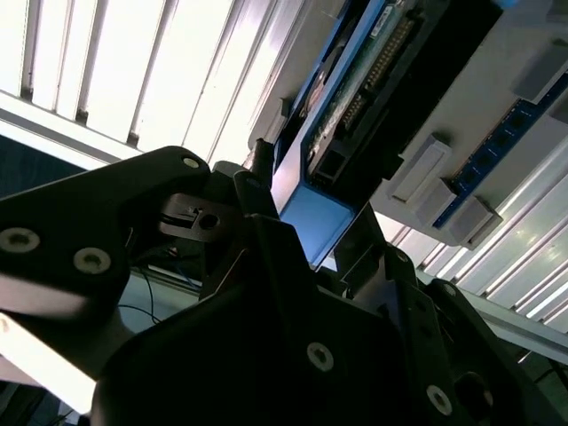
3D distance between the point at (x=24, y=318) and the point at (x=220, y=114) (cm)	22.0
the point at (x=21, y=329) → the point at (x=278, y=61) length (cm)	22.3
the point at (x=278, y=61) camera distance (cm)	24.2
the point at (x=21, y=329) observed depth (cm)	6.1
